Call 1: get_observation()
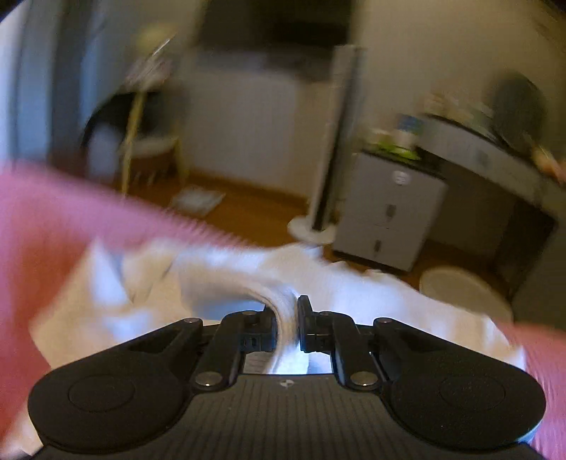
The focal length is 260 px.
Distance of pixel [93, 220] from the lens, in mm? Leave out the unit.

293

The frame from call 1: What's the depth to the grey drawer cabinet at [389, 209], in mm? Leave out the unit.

1053

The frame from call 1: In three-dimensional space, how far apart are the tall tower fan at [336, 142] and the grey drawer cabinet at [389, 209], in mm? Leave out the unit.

396

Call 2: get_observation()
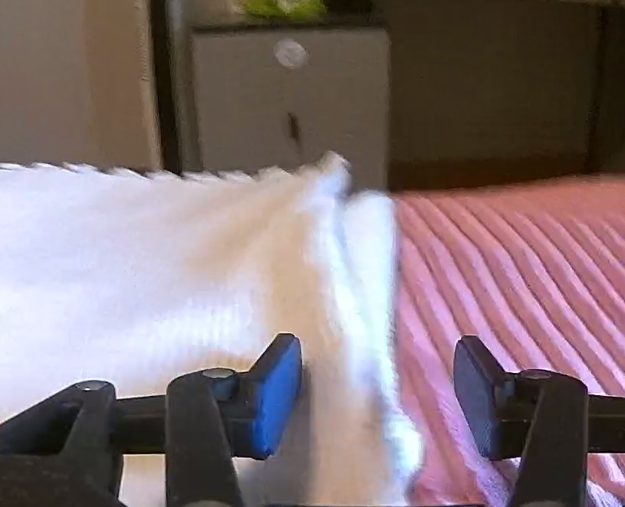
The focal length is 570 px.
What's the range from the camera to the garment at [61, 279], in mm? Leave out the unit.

225

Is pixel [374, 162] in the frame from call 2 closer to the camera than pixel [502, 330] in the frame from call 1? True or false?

false

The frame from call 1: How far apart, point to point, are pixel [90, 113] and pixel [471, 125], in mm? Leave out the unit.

2862

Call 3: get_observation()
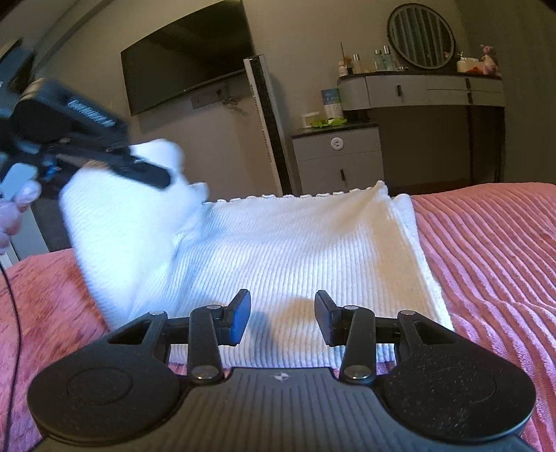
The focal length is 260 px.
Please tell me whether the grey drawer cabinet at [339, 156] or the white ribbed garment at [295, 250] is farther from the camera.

grey drawer cabinet

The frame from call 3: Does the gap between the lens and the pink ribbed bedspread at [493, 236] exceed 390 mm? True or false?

false

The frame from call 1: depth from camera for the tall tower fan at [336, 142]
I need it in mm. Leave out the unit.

1154

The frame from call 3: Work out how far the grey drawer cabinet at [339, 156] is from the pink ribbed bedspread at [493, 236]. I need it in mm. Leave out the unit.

984

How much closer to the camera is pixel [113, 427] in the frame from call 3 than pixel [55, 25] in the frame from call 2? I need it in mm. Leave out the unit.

1408

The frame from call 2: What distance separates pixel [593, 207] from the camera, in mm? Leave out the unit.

287

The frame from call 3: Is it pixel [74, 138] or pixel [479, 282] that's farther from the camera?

pixel [479, 282]

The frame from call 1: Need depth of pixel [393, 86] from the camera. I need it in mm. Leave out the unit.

1112

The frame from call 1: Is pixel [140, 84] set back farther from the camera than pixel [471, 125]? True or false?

true

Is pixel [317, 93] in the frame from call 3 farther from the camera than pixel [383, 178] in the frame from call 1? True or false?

true

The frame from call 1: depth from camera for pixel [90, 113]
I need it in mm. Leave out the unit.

1704

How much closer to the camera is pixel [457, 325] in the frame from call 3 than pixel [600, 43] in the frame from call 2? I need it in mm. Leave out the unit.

1330

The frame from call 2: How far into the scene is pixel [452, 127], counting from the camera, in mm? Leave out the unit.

1596

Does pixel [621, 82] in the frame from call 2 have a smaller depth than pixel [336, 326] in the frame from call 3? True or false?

false

